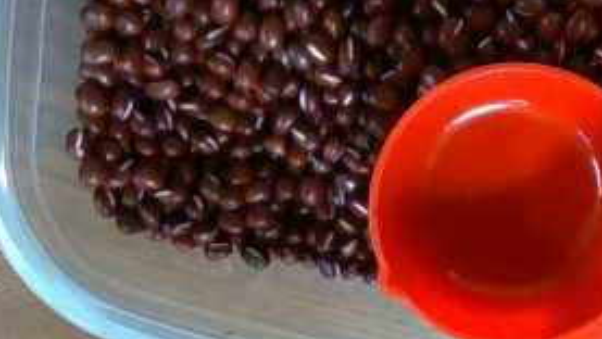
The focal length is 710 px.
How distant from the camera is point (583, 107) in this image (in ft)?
0.46

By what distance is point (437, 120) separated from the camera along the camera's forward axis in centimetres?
14.9

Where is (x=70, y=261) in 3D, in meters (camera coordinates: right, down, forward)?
(-0.050, 0.020, 0.157)

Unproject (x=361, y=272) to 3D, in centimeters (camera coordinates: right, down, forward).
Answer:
(1.7, 2.8, 18.7)

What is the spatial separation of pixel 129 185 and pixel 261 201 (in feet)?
0.11

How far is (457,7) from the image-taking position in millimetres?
162

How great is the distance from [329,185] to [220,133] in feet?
0.10

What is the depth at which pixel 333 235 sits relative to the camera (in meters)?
0.18

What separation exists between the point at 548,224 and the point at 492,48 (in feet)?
0.14

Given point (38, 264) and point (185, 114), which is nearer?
point (38, 264)

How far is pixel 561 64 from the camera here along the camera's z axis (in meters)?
0.16

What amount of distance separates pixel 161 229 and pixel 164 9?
0.05m

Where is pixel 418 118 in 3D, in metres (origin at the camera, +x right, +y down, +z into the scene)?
(0.025, -0.010, 0.146)

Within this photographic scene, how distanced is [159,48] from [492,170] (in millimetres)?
80

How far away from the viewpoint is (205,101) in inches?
6.91

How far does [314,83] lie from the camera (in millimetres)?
170

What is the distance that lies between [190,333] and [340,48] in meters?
0.07

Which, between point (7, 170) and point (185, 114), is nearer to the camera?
point (7, 170)

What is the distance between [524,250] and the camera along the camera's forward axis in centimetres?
15.4

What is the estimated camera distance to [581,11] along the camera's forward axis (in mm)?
157
